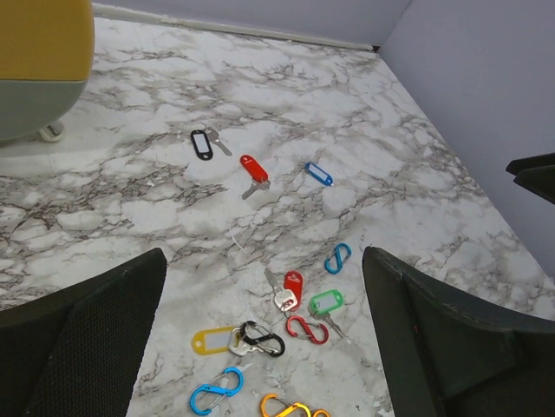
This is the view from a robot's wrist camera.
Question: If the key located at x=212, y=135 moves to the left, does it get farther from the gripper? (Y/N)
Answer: Y

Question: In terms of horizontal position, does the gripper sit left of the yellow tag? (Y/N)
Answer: N

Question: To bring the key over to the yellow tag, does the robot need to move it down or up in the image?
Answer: down

